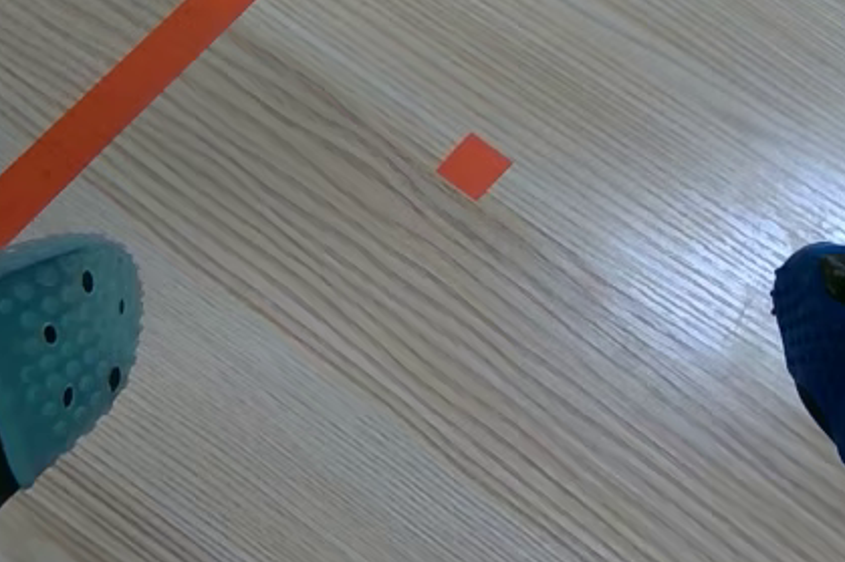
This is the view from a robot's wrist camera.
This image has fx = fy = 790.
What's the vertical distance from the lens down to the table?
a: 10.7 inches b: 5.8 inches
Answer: a: 10.7 inches
